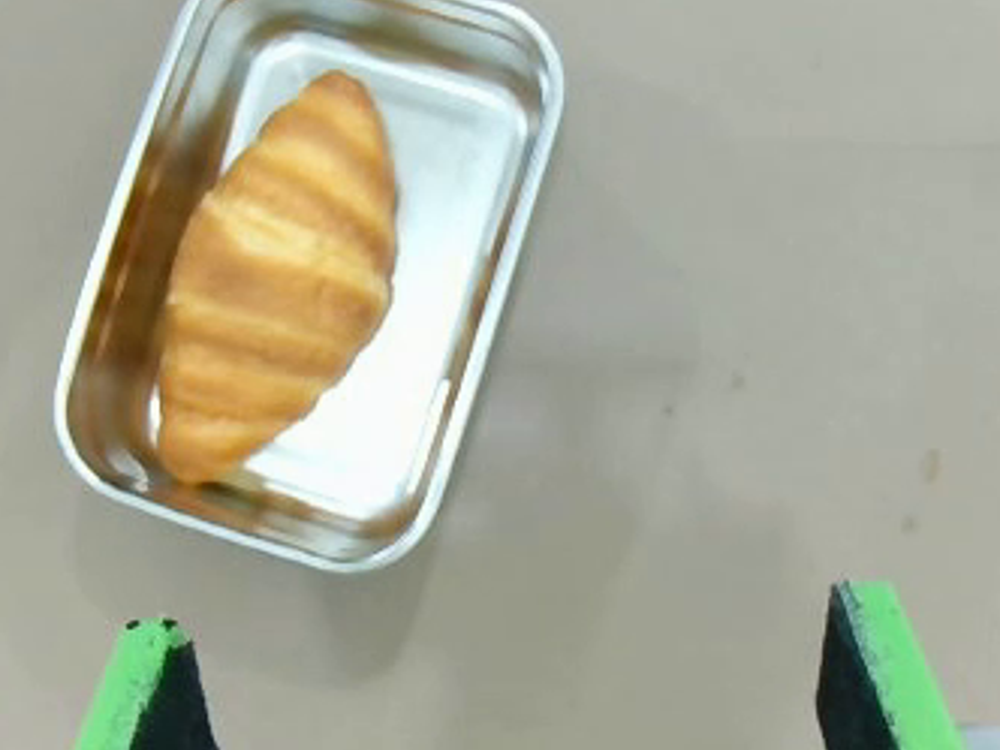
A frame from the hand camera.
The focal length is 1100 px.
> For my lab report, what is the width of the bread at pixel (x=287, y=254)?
0.070 m
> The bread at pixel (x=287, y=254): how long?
0.117 m
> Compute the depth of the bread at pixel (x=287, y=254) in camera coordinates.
0.336 m
